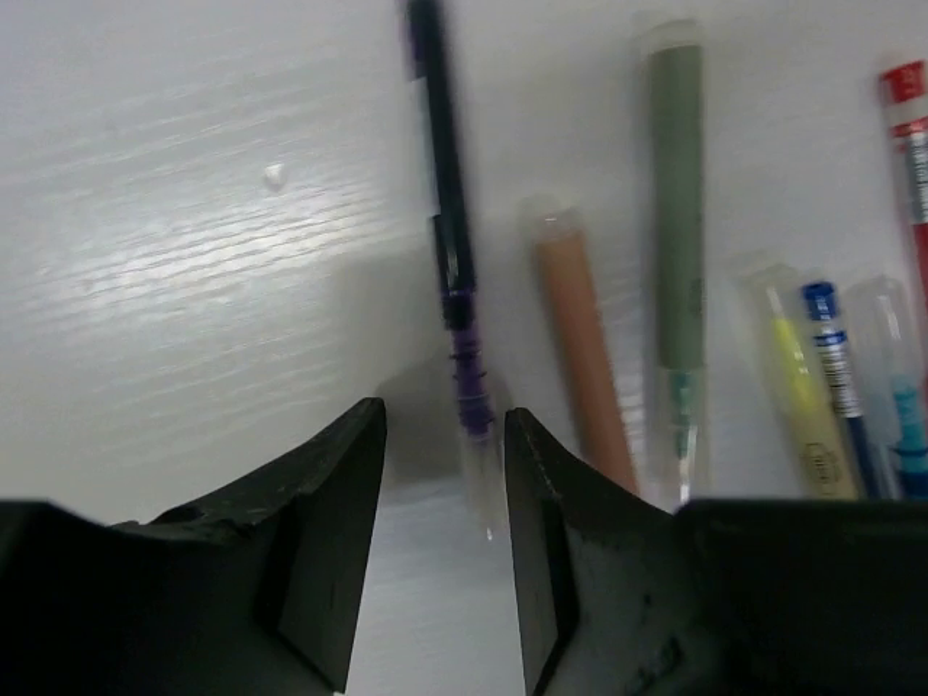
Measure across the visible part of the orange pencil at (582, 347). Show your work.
Actual span ≈ 1.1 cm
Endpoints: (561, 352), (604, 343)
Span in the image = √((604 − 561)² + (352 − 343)²) = 44 px
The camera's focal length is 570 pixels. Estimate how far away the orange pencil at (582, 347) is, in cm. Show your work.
Distance = focal length × actual span ÷ span in the image = 570 × 1.1 ÷ 44 = 14.2 cm
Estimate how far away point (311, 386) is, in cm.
14.9
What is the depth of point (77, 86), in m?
0.129
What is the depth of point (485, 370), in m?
0.149
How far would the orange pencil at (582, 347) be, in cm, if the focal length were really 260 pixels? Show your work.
Distance = focal length × actual span ÷ span in the image = 260 × 1.1 ÷ 44 = 6.5 cm
